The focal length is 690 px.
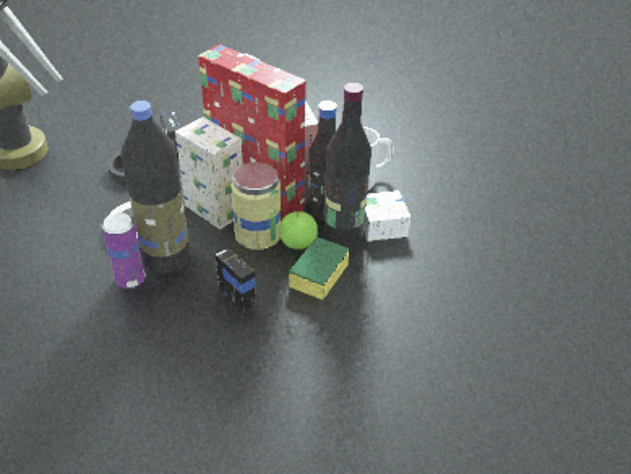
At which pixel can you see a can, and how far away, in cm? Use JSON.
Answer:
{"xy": [124, 250], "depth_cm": 113.4}

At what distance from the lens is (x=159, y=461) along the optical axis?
0.944m

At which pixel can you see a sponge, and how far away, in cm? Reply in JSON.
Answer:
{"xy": [318, 268], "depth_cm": 118.9}

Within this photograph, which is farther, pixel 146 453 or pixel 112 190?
pixel 112 190

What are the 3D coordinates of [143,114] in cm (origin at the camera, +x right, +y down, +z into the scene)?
(-25.9, -18.5, 105.0)

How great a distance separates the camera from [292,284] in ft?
3.938

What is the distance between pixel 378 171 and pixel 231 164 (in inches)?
13.94

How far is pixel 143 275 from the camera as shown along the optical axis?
3.940ft

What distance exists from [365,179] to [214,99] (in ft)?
1.004

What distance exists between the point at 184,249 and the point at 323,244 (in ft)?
0.813

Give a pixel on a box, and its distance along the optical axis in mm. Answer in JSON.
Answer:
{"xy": [386, 216], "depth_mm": 1285}

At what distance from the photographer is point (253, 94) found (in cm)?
118.0

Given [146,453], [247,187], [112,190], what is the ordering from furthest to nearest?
[112,190] → [247,187] → [146,453]

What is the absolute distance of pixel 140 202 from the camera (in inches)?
44.31

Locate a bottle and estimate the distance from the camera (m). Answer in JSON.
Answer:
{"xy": [347, 174], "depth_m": 1.187}

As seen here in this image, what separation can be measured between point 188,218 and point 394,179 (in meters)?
0.429

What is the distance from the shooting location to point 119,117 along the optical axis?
160.9 cm

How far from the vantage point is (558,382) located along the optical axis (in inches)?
42.26

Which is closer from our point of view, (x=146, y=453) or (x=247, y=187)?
(x=146, y=453)

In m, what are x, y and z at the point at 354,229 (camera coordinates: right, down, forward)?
(0.070, -0.013, 1.274)

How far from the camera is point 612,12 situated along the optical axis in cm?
204.4
